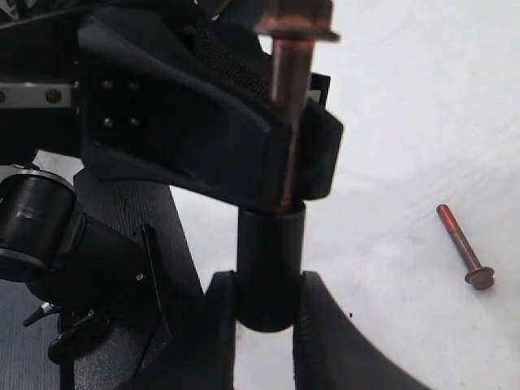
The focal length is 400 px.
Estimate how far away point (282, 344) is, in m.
0.344
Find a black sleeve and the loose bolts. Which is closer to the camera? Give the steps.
Black sleeve: at (270, 258), depth ≈ 9.9 cm
Loose bolts: at (465, 249), depth ≈ 30.5 cm
Comparison: 9.9 < 30.5
Closer to the camera: black sleeve
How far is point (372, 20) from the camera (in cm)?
51.0
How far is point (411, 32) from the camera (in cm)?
46.7
